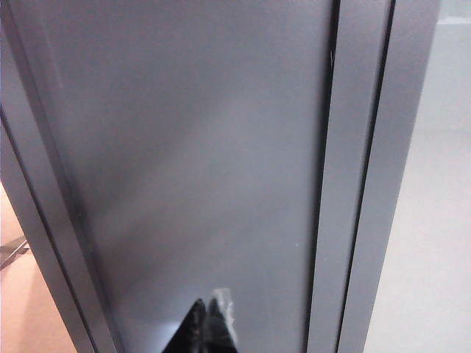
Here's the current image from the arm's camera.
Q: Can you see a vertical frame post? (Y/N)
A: Y.
